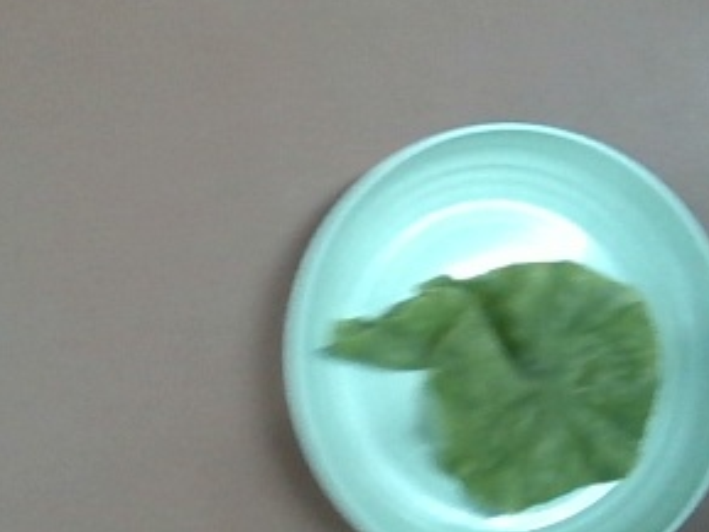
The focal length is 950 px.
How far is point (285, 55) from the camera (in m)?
0.42
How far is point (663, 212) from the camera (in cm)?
41.7
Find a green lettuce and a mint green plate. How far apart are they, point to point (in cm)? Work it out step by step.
Green lettuce: at (536, 354), depth: about 40.6 cm
Mint green plate: at (464, 202), depth: about 42.0 cm
Offset across the image: about 7.2 cm
Depth offset = 42.0 - 40.6 = 1.4 cm
Total distance = sqrt(offset across the image^2 + depth offset^2) = sqrt(7.2^2 + 1.4^2) = 7.3 cm
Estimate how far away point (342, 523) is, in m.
0.41
